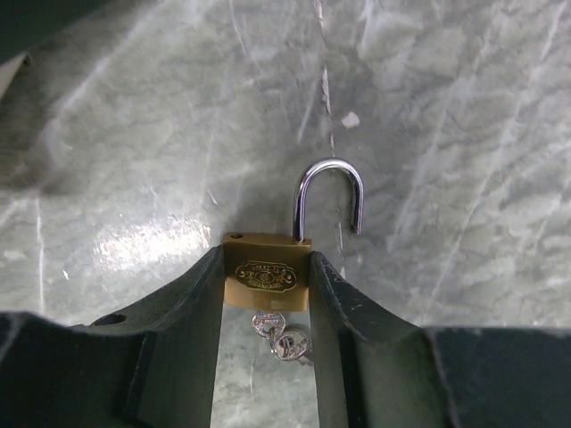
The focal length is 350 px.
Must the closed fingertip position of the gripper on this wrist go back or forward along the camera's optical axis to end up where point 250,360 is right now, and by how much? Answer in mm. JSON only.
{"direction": "forward", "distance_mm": 24}

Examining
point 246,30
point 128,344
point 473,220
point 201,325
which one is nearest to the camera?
point 128,344

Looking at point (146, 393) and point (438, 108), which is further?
point (438, 108)

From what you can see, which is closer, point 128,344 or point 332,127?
point 128,344

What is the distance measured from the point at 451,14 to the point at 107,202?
15.6 cm

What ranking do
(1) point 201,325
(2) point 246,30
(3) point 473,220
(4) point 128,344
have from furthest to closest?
1. (3) point 473,220
2. (2) point 246,30
3. (1) point 201,325
4. (4) point 128,344

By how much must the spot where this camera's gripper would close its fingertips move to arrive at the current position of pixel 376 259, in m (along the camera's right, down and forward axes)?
(0.047, 0.002, 0.009)

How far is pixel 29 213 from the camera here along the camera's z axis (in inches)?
5.85

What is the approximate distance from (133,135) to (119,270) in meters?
0.061

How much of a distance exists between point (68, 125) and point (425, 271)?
0.542 feet

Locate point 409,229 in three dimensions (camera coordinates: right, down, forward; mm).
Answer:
(56, 6, 155)

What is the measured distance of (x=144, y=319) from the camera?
2.96 inches

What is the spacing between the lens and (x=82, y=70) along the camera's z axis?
0.436 ft

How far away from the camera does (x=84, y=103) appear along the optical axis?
5.37 inches

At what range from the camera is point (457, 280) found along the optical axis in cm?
16.3

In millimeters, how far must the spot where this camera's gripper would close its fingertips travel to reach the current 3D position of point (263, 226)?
14

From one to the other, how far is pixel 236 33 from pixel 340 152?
61mm

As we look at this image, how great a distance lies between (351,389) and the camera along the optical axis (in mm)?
60

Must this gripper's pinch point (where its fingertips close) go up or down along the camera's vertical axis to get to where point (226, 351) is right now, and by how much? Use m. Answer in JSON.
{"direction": "down", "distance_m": 0.049}

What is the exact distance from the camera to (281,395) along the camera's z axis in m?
0.179

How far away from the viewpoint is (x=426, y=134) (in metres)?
0.143

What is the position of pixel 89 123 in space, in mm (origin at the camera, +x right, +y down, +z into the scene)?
(-78, -37, 139)

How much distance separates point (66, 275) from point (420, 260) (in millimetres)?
161

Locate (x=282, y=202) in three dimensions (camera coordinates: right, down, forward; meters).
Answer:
(-0.001, -0.006, 0.150)

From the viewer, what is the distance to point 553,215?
15.5 cm

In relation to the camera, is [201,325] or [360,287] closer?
[201,325]
